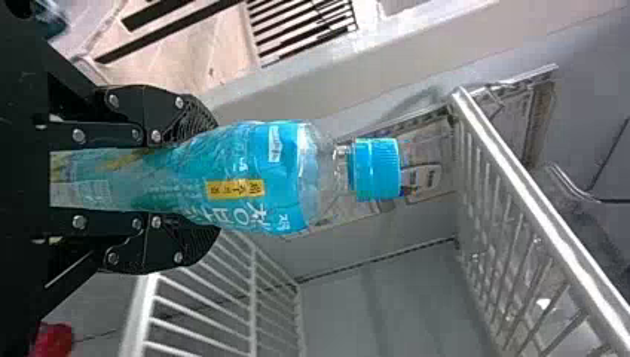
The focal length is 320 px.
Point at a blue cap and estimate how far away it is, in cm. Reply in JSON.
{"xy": [375, 161], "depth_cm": 11.3}
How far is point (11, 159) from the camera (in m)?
0.08
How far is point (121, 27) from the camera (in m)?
1.18
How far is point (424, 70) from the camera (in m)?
0.28
